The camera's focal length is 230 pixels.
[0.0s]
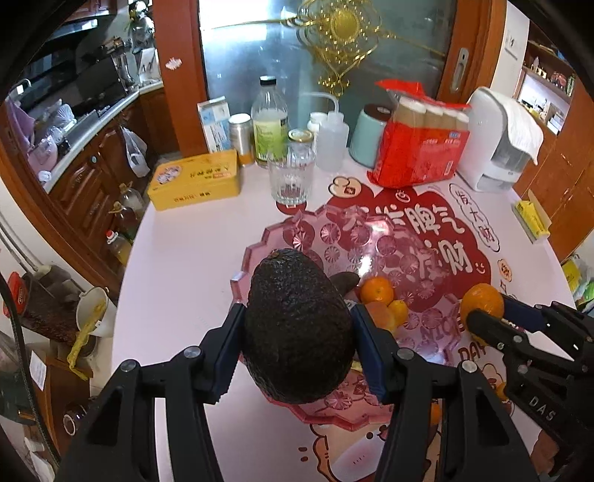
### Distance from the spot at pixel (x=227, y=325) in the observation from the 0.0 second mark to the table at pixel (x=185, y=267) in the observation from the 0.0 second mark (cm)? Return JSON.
{"estimate_cm": 27.6}

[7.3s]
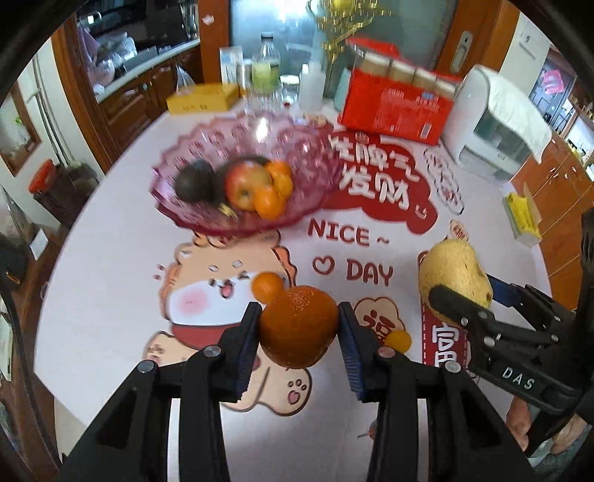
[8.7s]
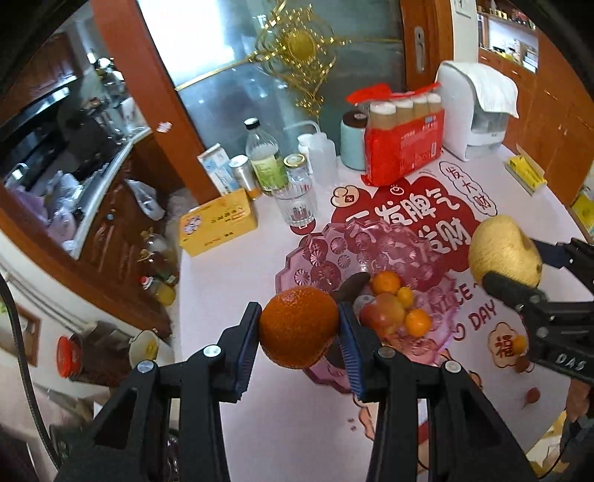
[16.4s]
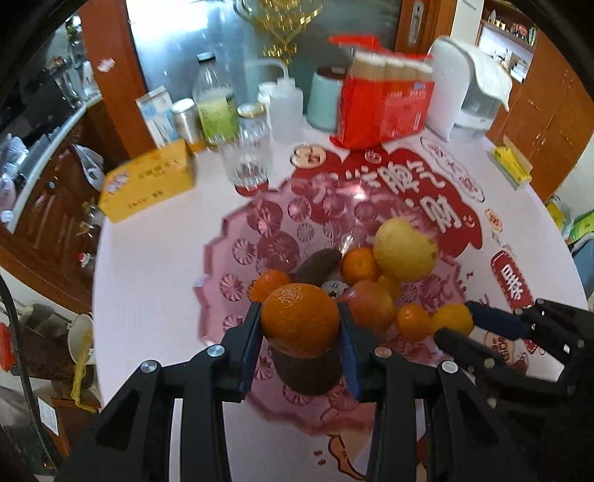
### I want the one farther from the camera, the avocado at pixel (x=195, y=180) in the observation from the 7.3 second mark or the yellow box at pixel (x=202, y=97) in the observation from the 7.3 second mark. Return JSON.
{"estimate": "yellow box"}

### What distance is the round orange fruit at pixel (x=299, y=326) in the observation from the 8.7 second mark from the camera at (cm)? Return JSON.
{"estimate_cm": 10.3}

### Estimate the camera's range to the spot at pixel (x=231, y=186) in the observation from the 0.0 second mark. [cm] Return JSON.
{"estimate_cm": 39.9}

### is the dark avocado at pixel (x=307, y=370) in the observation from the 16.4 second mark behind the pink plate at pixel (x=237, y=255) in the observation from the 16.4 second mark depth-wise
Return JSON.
{"estimate": false}

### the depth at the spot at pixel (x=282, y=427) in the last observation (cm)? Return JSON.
{"estimate_cm": 19.2}

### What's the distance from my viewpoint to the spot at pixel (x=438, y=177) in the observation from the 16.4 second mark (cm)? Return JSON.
{"estimate_cm": 38.8}

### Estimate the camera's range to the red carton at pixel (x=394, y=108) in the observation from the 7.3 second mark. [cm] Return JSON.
{"estimate_cm": 40.7}

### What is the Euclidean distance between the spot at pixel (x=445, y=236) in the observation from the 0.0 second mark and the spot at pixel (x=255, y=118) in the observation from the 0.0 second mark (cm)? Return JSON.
{"estimate_cm": 43.8}

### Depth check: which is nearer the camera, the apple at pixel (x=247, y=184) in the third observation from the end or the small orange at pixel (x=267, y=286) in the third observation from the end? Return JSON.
{"estimate": "small orange"}

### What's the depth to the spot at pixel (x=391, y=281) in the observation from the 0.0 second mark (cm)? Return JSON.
{"estimate_cm": 30.4}

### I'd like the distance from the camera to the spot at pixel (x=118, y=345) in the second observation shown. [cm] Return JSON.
{"estimate_cm": 21.9}

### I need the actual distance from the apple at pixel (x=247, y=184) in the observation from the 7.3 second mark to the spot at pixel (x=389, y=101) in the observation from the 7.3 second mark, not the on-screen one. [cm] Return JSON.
{"estimate_cm": 38.1}

